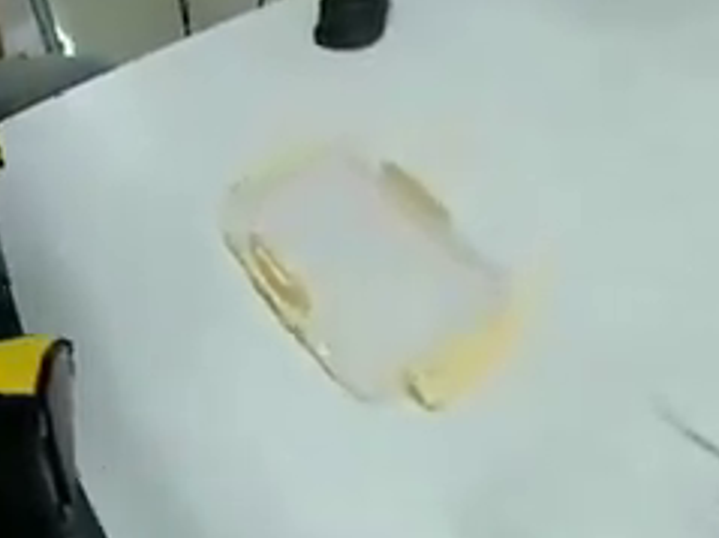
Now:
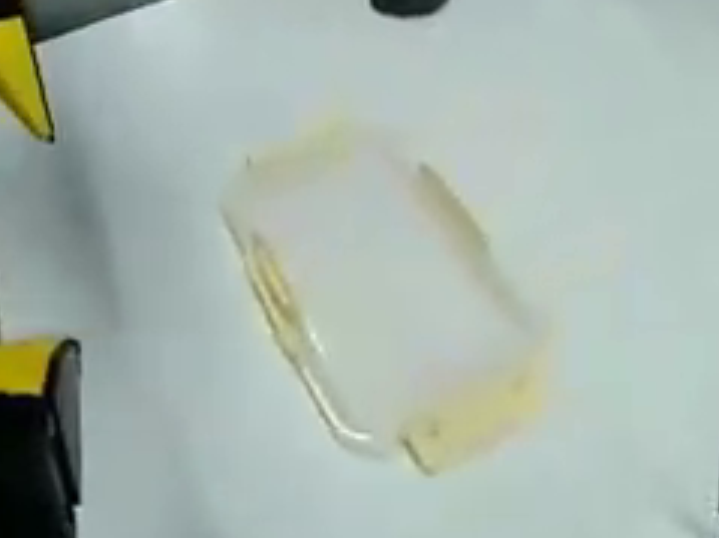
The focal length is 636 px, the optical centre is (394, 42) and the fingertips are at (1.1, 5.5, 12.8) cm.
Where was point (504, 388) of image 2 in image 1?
[485, 333]
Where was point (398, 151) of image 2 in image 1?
[361, 156]
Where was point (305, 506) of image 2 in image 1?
[328, 452]
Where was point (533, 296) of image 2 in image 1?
[499, 257]
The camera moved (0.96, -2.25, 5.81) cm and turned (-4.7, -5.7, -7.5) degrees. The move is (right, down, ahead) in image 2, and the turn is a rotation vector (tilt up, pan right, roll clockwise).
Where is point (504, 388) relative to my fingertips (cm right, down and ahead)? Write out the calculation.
In image 1: (485, 333)
Lens distortion: too large to triangulate
Depth by eye: about 24.9 cm
Right of the camera: about 4.9 cm
Down from the camera: about 15.4 cm
Offset = (right, down, depth) - fingertips = (4.9, 15.4, 24.9) - (1.1, 5.5, 12.8) = (3.8, 9.9, 12.1) cm
If I closed now, would that point be between the fingertips? no
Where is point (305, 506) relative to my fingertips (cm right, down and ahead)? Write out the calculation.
In image 1: (328, 452)
Lens distortion: too large to triangulate
Depth by eye: about 20.5 cm
Right of the camera: about -3.6 cm
Down from the camera: about 18.8 cm
Offset = (right, down, depth) - fingertips = (-3.6, 18.8, 20.5) - (1.1, 5.5, 12.8) = (-4.7, 13.3, 7.7) cm
If I closed now, would that point be between the fingertips? no
